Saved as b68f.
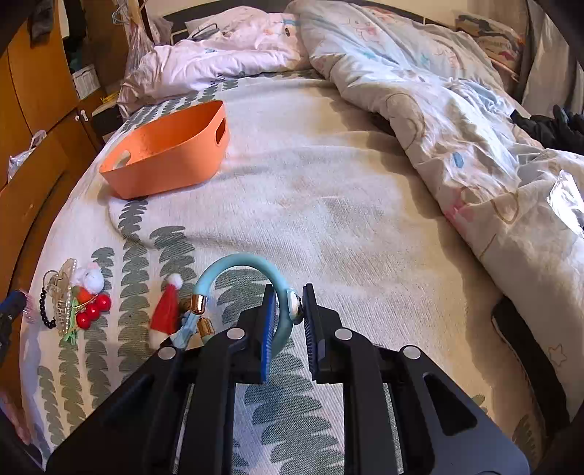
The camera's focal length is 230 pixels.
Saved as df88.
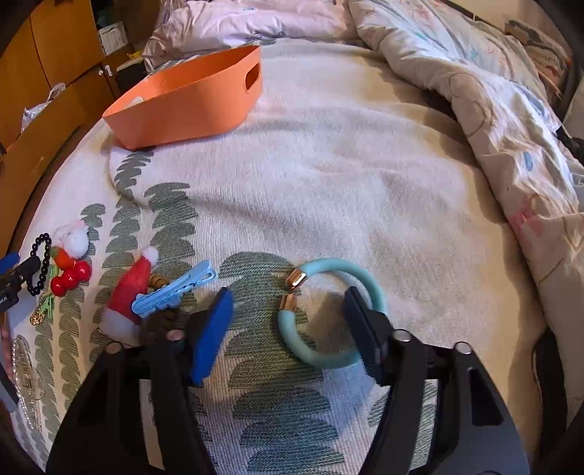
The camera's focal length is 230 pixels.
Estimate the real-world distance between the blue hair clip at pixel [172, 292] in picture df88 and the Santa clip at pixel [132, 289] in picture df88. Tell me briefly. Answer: 0.029 m
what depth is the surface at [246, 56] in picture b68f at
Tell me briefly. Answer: Close to 0.543 m.
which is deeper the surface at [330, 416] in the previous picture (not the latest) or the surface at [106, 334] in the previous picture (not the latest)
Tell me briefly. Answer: The surface at [106, 334] in the previous picture (not the latest) is further away.
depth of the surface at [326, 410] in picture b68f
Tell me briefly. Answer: 0.114 m from the camera.
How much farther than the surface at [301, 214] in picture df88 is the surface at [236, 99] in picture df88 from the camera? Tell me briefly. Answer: Around 0.042 m deeper.
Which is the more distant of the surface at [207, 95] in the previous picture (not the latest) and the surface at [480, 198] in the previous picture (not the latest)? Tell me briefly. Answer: The surface at [207, 95] in the previous picture (not the latest), by depth.
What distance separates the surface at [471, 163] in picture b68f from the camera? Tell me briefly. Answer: 0.193 m, roughly.
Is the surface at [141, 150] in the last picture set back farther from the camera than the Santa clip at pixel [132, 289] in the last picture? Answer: Yep.
